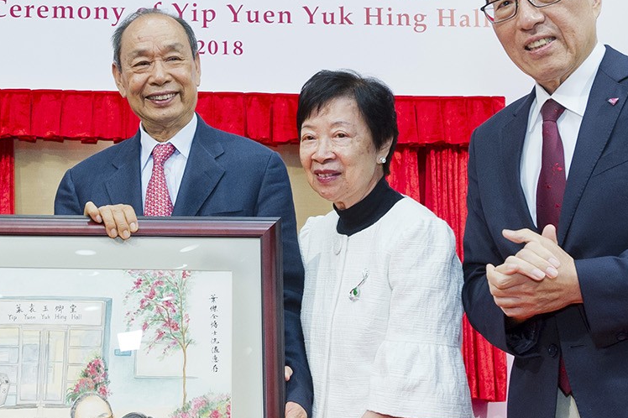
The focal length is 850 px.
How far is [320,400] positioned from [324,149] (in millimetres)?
513

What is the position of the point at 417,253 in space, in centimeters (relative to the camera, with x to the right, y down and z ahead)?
(20, 9, 173)

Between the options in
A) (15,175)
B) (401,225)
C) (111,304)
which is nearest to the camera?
(111,304)

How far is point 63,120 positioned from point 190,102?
1.18 meters

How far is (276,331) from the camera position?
150 centimetres

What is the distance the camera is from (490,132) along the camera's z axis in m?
1.92

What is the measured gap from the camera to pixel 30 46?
3.04 metres

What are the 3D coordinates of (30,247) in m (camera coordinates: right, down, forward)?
(-0.50, 0.07, 1.46)

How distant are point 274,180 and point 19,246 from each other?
24.2 inches

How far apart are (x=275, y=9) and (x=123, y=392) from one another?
2.10m

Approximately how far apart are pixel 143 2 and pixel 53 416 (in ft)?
6.84

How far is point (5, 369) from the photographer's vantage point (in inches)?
55.7

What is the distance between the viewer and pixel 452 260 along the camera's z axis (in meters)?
1.80

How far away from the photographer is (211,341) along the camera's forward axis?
4.88ft

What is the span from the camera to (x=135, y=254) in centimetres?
150

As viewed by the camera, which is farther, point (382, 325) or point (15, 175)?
point (15, 175)

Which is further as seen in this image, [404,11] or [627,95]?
[404,11]

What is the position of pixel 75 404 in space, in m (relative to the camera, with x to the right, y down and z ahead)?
(-0.41, 0.34, 1.42)

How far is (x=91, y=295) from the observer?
1463mm

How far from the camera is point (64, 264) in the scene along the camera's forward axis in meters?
1.47

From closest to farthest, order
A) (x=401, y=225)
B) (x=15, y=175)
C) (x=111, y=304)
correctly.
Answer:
(x=111, y=304)
(x=401, y=225)
(x=15, y=175)

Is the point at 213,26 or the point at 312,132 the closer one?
the point at 312,132

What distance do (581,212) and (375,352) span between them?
460mm
